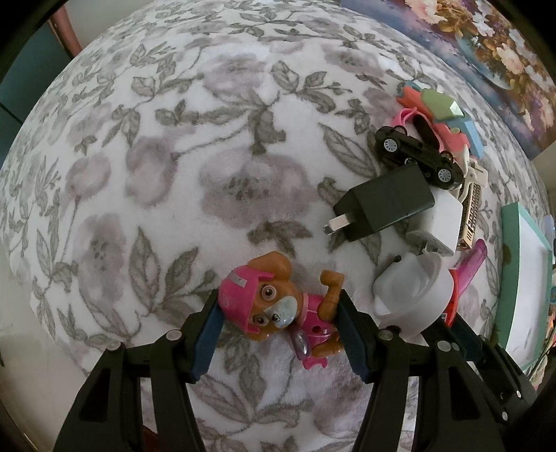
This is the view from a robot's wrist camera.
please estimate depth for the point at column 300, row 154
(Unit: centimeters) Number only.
14
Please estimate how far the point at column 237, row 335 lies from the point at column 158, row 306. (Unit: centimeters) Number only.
5
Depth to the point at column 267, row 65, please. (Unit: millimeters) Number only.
153
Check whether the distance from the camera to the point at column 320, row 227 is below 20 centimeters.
Yes.
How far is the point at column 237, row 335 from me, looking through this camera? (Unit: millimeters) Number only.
119
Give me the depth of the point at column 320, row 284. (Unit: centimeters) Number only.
13
